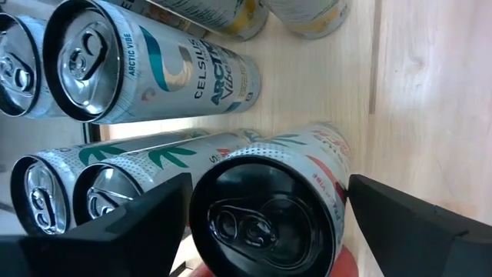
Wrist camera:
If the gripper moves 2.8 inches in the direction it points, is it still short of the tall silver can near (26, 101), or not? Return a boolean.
False
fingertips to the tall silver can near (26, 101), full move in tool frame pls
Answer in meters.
It's 0.132 meters to the left, 0.030 meters up and 0.037 meters forward.
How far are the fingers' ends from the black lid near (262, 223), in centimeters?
The black lid near (262, 223) is 2.6 centimeters away.
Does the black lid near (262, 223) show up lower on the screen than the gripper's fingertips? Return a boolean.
True.
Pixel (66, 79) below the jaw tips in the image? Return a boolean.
False.
